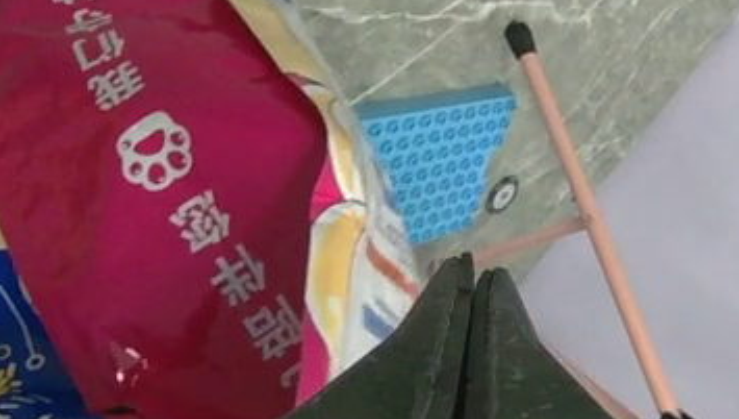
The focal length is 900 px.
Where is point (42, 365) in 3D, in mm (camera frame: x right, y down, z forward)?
(-99, 47, 299)

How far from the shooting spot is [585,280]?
95.3 cm

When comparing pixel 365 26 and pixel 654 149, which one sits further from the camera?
pixel 654 149

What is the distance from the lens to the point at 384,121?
1.979ft

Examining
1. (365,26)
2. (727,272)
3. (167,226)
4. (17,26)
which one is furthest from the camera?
(727,272)

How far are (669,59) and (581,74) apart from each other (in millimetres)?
161

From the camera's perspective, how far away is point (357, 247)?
25.6 centimetres

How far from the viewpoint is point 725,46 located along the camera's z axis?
95.8cm

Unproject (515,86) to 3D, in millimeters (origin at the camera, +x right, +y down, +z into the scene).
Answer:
(120, -100, 720)

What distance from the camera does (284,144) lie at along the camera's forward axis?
11.03 inches

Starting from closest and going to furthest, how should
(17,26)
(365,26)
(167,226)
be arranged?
(167,226), (17,26), (365,26)

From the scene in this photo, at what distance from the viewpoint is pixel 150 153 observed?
285mm

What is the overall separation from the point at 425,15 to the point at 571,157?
5.89 inches

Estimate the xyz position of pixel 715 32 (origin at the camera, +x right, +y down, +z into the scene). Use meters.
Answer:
(0.378, -0.193, 0.927)

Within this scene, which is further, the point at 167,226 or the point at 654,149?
the point at 654,149

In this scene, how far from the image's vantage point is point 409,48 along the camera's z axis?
60.9cm

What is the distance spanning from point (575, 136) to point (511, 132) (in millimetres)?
113

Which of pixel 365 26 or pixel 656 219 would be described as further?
pixel 656 219

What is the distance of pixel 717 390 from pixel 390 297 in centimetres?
69.5

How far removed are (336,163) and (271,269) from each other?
0.04 m

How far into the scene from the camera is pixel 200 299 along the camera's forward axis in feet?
0.90

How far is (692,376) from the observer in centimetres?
86.9

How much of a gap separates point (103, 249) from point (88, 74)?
0.06 m
